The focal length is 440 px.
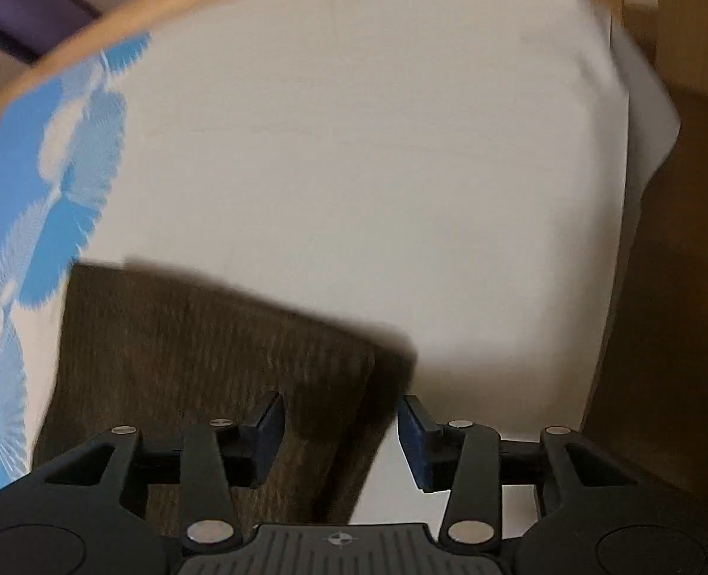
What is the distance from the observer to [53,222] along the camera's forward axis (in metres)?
0.387

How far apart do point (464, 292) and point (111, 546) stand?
0.152m

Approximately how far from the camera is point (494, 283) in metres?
0.168

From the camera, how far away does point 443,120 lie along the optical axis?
19.9cm

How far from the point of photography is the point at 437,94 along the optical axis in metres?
0.204

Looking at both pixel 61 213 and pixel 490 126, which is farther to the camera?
pixel 61 213

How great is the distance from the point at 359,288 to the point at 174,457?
0.411 feet

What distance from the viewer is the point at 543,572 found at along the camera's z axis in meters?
0.045

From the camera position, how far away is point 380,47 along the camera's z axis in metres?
0.232

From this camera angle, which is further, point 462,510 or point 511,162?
point 511,162

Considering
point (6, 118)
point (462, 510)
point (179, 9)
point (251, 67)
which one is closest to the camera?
point (462, 510)

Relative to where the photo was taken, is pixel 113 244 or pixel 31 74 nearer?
pixel 113 244

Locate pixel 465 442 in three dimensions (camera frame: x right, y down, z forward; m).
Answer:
(0.024, 0.033, 0.087)

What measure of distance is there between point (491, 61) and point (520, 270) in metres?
0.113

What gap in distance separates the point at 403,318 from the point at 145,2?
0.527 m

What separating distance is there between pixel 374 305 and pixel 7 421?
440 millimetres

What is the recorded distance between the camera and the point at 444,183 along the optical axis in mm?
190

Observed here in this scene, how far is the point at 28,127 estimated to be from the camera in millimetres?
549

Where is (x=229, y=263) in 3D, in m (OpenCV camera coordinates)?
(-0.069, -0.014, 0.237)

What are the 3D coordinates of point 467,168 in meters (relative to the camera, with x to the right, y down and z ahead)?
(0.051, -0.053, 0.187)

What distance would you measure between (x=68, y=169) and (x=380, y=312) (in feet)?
1.368

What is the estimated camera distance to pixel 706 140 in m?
0.496

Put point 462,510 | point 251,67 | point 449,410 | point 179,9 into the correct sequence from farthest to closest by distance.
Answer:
1. point 179,9
2. point 251,67
3. point 449,410
4. point 462,510
